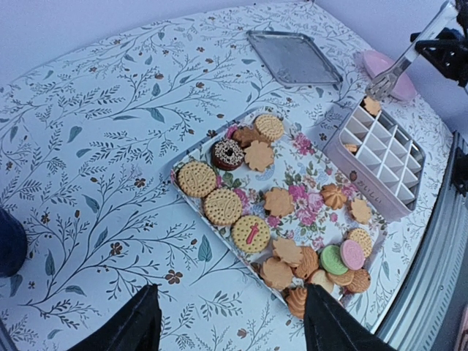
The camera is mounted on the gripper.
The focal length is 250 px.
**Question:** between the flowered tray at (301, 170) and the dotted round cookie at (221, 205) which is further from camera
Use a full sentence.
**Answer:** Of the flowered tray at (301, 170) and the dotted round cookie at (221, 205), the one farther from the camera is the flowered tray.

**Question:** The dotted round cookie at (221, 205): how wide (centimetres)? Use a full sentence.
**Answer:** Width-wise, the dotted round cookie at (221, 205) comes in at 4.7 centimetres.

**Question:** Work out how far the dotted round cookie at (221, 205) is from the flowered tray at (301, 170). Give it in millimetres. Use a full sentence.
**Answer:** The distance separating the dotted round cookie at (221, 205) and the flowered tray at (301, 170) is roughly 142 millimetres.

